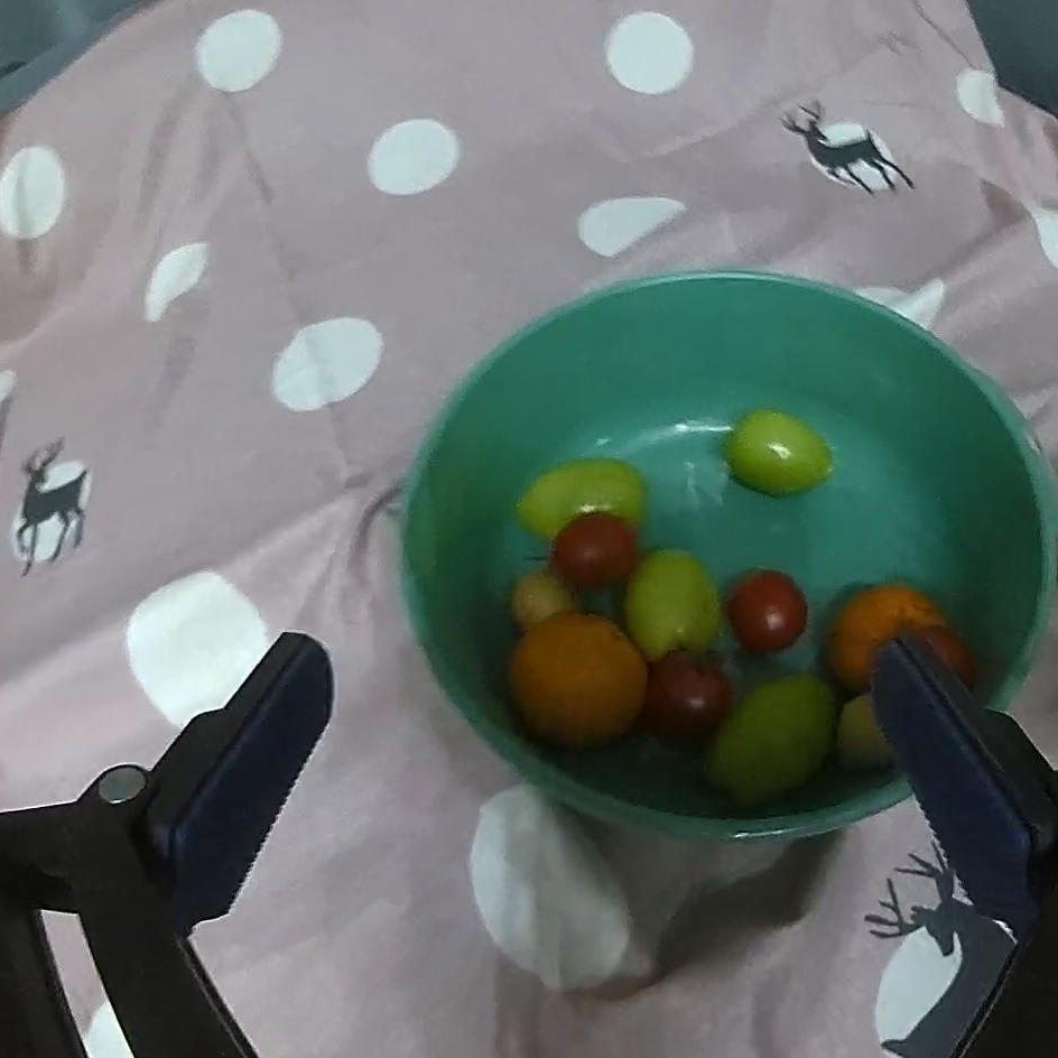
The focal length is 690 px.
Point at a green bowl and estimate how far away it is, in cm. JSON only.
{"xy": [937, 493], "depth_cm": 25.2}
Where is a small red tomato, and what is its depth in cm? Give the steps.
Position in the image: (769, 610)
Edge pixels: (731, 629), (802, 594)
Size in pixels = sqrt((802 - 731)^2 + (629 - 594)^2) = 79 px
Real size ≈ 2.8 cm
Distance = focal length * real size / size in pixels = 690 * 2.8 / 79 = 24.5 cm
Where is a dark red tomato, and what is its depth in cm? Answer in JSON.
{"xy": [688, 702], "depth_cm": 20.5}
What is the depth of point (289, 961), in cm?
17.7
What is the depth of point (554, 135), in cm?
48.2
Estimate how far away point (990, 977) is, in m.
0.15
